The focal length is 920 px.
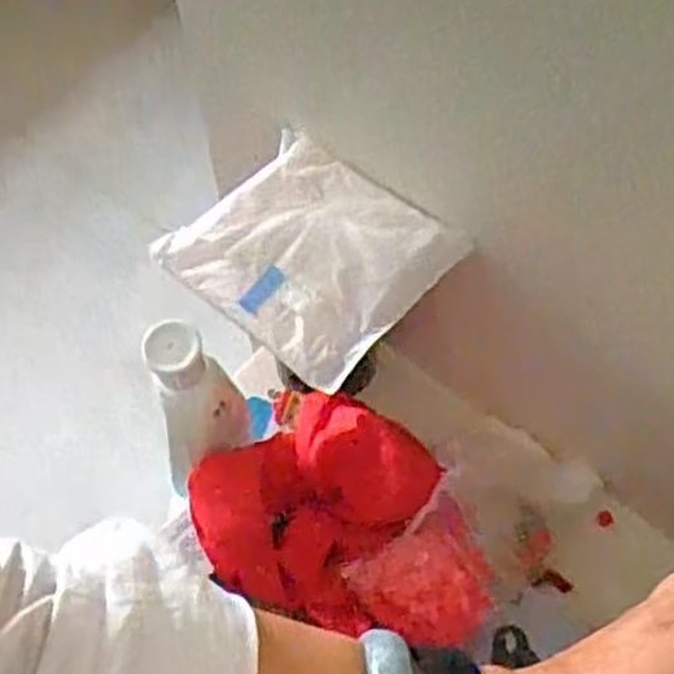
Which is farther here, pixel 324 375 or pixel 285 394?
pixel 285 394

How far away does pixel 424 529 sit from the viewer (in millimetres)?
491

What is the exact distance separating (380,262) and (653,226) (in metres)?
0.199

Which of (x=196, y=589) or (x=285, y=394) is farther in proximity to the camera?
(x=285, y=394)

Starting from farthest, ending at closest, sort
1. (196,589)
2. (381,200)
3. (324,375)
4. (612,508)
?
(612,508) > (381,200) > (324,375) > (196,589)

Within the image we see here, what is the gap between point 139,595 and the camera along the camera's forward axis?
293 millimetres

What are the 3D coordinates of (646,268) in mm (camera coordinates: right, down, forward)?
(189, -41, 575)

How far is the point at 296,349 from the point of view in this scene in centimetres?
44.5

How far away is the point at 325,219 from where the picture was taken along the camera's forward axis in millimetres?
480

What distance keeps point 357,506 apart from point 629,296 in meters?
0.219

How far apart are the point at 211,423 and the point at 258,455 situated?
3.3 centimetres

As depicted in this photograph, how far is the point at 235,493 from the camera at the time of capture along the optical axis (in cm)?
50.2

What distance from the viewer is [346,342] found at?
451 millimetres

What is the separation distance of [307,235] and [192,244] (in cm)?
5.9

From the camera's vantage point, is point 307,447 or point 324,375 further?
point 307,447

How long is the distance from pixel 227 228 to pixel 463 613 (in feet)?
0.767

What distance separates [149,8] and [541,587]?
0.368m

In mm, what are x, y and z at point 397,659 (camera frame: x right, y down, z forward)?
(21, 113, 319)

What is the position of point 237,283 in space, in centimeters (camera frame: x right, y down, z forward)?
(-5.0, -2.7, 46.5)

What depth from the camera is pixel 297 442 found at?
0.510 m

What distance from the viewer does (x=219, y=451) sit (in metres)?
0.511

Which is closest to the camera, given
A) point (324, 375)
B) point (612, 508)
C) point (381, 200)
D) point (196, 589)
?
point (196, 589)

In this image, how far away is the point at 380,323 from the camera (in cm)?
45.2
